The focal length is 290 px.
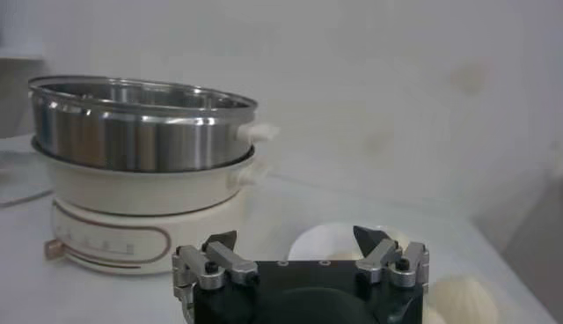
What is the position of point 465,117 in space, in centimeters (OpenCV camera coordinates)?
(39.3, -10.4, 62.9)

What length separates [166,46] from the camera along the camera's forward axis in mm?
764

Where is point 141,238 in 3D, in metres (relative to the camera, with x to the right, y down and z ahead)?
(-0.174, 0.088, 0.351)

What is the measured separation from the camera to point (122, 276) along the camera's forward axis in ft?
1.243

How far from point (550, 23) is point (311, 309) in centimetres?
73.3

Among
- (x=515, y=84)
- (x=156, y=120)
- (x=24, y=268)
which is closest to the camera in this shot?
(x=156, y=120)

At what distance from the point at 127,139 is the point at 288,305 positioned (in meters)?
0.260

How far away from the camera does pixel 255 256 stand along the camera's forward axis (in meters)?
0.451

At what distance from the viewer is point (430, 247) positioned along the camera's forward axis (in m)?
0.536

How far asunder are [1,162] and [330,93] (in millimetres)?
750

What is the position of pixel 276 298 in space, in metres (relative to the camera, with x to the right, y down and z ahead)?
(-0.004, 0.061, 0.134)

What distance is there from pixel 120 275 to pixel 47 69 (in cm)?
82.1

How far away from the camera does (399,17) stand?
0.603m

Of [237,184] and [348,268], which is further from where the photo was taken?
[237,184]

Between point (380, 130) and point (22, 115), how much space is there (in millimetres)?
1104

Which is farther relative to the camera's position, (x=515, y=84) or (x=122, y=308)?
(x=515, y=84)

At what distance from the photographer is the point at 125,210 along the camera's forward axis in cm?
34.0

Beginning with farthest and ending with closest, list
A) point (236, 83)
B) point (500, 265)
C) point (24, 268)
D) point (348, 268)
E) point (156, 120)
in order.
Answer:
point (236, 83) → point (500, 265) → point (24, 268) → point (156, 120) → point (348, 268)

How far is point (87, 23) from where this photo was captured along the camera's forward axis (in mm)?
804

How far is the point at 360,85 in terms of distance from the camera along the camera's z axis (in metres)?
0.660

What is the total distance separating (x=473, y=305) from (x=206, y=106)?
1.684 feet

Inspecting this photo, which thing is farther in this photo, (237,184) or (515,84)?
(515,84)

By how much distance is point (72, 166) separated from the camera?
12.49 inches
